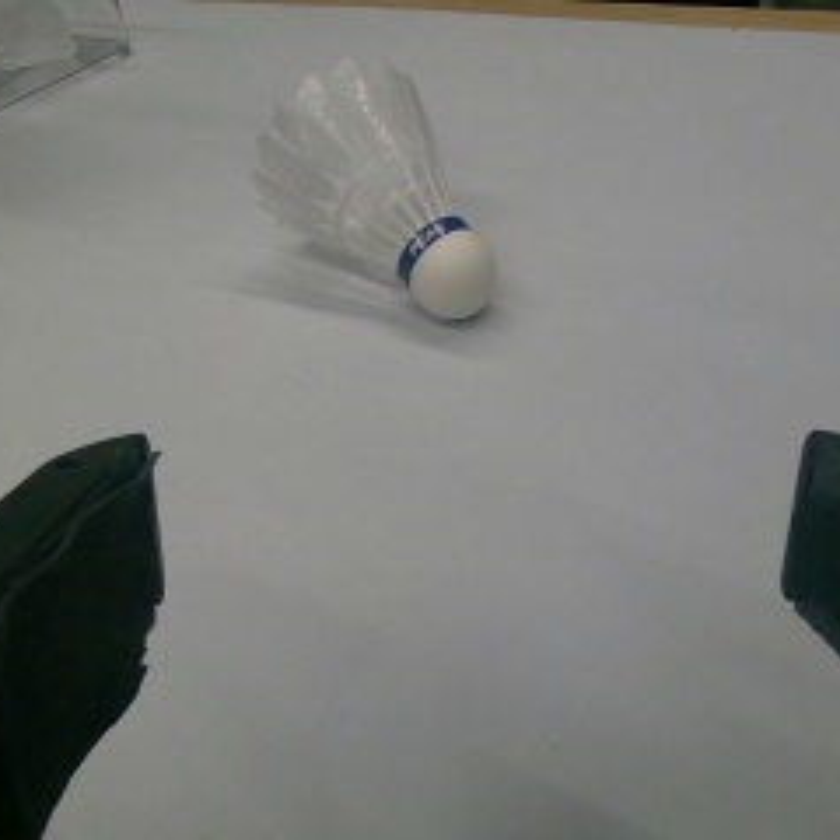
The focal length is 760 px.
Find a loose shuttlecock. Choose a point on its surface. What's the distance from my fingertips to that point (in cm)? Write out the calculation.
Where the fingertips would meet: pixel (468, 464), depth ≈ 11.2 cm
Loose shuttlecock: pixel (376, 183), depth ≈ 22.0 cm
Forward = object depth − fingertip depth = 22.0 − 11.2 = 10.8 cm
Right of the fingertips ≈ -1.8 cm
Down from the fingertips ≈ -7.5 cm
Total distance = √(forward² + right² + down²) = √(10.8² + (-1.8)² + (-7.5)²) = 13.3 cm
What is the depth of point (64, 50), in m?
0.43
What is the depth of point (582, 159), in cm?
29.2
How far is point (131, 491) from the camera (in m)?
0.08
